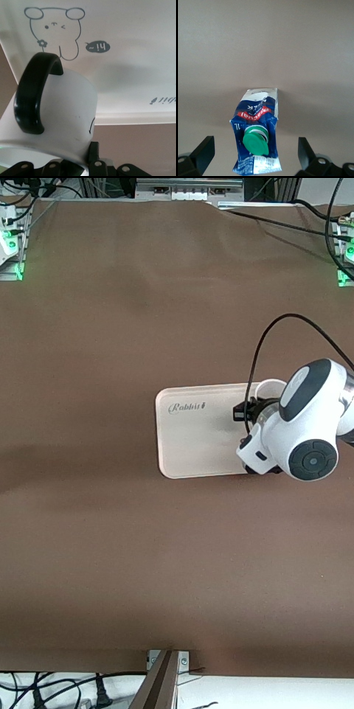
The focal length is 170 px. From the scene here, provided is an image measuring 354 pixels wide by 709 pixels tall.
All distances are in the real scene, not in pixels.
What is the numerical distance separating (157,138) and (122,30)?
0.26 meters

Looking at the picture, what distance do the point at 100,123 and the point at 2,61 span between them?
0.567 ft

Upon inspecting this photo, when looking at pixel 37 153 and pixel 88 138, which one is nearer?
pixel 88 138

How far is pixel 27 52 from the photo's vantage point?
19.9cm

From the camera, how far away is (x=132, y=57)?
202mm

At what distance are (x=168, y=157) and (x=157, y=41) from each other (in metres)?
0.34

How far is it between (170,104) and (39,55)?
225mm

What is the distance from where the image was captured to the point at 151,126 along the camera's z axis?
1.013ft

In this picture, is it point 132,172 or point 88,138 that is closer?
point 132,172

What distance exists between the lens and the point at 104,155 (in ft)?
1.27

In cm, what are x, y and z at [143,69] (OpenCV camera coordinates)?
(7.3, -2.4, 21.5)

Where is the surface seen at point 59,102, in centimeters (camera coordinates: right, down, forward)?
(-2.3, 1.2, 13.7)

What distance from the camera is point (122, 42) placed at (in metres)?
0.19

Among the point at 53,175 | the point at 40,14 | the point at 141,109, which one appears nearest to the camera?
the point at 53,175

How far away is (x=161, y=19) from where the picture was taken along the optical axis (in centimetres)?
17.0

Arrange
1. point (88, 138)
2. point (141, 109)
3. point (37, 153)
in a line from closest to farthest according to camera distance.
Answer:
point (88, 138)
point (37, 153)
point (141, 109)

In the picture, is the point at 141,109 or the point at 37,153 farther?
the point at 141,109

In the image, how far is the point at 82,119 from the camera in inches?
5.73

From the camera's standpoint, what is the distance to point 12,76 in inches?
8.91

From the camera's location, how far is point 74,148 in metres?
0.12

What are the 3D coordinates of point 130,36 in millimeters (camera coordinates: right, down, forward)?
(48, -57, 184)

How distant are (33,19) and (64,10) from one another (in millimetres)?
34
